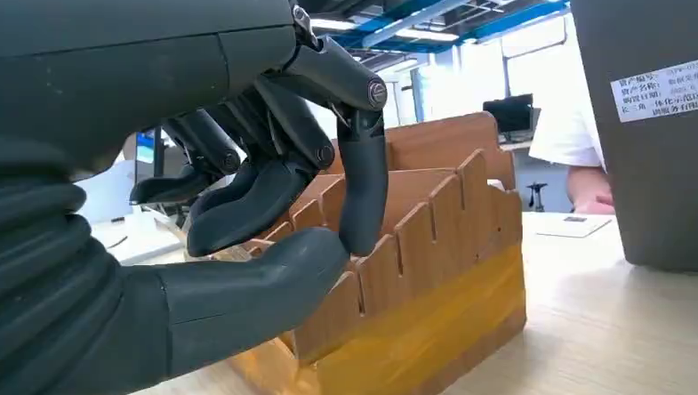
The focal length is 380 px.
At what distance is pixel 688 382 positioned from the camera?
0.547 feet

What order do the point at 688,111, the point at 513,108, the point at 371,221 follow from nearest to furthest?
the point at 371,221
the point at 688,111
the point at 513,108

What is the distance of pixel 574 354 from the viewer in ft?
0.664

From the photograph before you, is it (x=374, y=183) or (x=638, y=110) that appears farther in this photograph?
(x=638, y=110)

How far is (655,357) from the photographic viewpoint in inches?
7.38

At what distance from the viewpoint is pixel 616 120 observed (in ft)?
0.803

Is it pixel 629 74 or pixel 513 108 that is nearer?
pixel 629 74

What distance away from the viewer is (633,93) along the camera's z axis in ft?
0.755

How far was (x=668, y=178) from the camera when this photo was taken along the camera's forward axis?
242 mm

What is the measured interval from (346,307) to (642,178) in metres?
0.230

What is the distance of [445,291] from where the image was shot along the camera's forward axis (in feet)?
0.635

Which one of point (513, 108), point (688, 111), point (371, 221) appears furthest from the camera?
point (513, 108)

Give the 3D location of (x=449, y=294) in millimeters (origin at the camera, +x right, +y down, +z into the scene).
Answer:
(52, 50, 195)

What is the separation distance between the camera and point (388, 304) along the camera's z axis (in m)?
0.173

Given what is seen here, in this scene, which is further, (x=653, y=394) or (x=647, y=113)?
(x=647, y=113)

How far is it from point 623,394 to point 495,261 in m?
0.083

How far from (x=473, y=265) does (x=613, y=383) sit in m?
0.084

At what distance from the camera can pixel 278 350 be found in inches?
6.63

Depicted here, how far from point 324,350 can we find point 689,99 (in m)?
0.245

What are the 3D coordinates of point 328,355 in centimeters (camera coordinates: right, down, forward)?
(-0.8, 6.6, 15.8)

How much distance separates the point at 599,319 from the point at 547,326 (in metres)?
0.032

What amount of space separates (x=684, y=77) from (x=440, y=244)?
171 mm

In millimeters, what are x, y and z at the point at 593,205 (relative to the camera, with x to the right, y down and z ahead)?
(414, 13, 630)
